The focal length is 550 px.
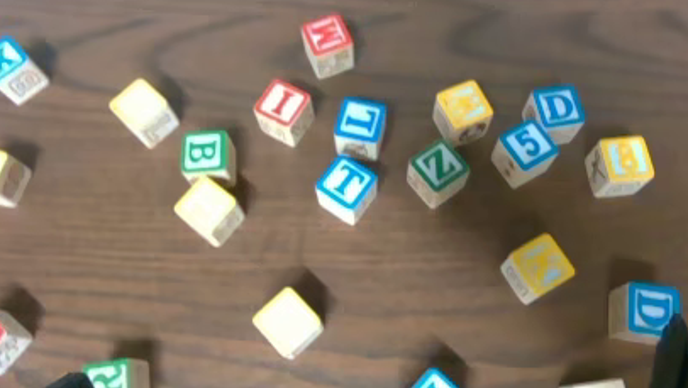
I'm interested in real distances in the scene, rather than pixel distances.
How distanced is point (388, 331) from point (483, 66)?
0.701ft

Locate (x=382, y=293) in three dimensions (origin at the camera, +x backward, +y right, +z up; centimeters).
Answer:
(-36.1, 2.6, -6.6)

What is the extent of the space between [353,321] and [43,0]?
1.205 ft

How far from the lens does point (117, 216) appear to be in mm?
391

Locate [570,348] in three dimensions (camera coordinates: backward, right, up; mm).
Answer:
(-341, 144, -98)

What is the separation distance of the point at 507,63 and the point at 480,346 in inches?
8.49

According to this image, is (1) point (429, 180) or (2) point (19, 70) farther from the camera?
(2) point (19, 70)

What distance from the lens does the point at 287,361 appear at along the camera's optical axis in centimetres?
34.8

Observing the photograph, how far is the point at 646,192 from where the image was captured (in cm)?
37.7

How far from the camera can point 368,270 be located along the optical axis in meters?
0.367

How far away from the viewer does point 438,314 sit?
0.354 metres

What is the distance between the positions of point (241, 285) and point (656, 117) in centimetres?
32.3

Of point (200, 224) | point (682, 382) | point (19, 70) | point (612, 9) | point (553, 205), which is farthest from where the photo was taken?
point (612, 9)

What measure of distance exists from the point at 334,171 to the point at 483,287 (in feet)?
0.407

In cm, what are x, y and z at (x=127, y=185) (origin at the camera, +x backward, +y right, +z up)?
(-39.9, -15.4, 0.6)

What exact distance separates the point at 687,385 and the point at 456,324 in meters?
0.273

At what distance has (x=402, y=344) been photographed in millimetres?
348

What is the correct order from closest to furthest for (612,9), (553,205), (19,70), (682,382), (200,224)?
(682,382) → (200,224) → (553,205) → (19,70) → (612,9)

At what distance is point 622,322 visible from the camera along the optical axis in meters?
0.322

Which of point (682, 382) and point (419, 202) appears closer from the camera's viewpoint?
point (682, 382)

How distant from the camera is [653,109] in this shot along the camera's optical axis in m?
0.401

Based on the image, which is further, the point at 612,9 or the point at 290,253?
the point at 612,9

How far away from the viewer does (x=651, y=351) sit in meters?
0.337
